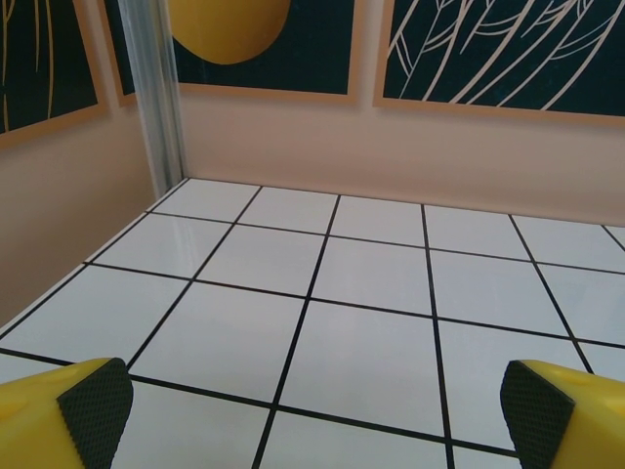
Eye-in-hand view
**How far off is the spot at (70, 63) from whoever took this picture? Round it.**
In this image, the depth of the spot at (70, 63) is roughly 14 in.

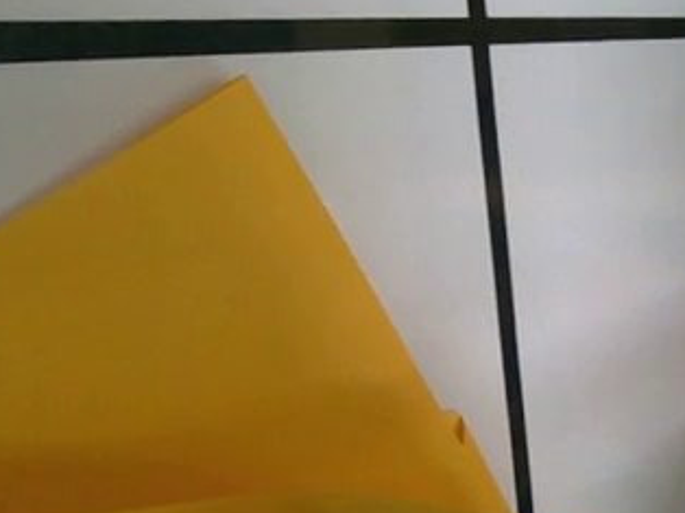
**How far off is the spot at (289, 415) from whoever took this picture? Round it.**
In this image, the depth of the spot at (289, 415) is roughly 4 in.

